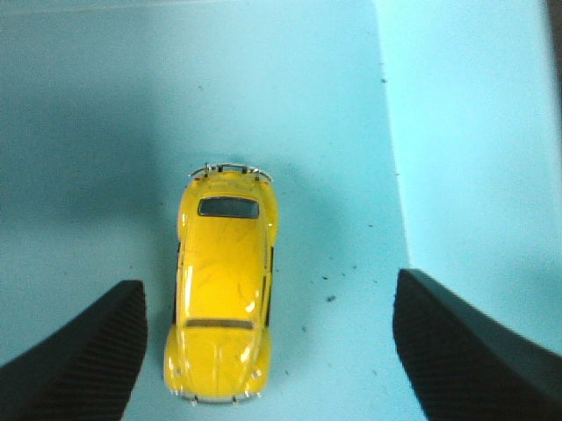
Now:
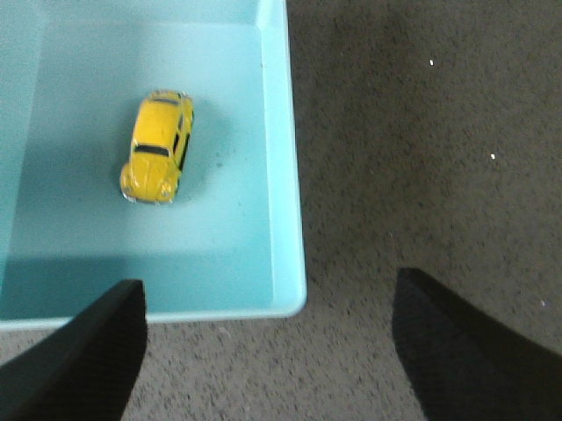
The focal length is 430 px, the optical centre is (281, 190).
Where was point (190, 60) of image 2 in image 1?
[252, 86]
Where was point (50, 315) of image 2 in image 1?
out of view
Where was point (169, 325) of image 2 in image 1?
out of view
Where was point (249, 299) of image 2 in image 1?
out of view
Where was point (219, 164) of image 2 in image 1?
[331, 297]
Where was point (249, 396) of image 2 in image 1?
out of view
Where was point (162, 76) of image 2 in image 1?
[203, 124]
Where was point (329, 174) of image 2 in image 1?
hidden
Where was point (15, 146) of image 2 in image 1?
out of view
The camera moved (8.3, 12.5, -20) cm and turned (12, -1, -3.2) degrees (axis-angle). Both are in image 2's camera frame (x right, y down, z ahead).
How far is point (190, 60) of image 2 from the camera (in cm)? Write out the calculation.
Match in image 1: (252, 86)
Lens distortion: small
Corrected for the turn = (252, 86) rotated by (-12, 1, 3.2) degrees = (263, 177)
Disparity in y = 177 − 60 = 117 px
Pixels from centre = 177 − 190 = -13 px
Depth = (focal length × move down − pixels from centre × move ahead) / disparity = (430 × 12.5 − (-13) × (-20)) / 117 = (5375 − 260) / 117 = 5115 / 117 = 43.7 cm
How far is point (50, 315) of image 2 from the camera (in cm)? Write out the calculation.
Match in image 1: out of view, so can't triangulate
Depth ≈ 34.8 cm
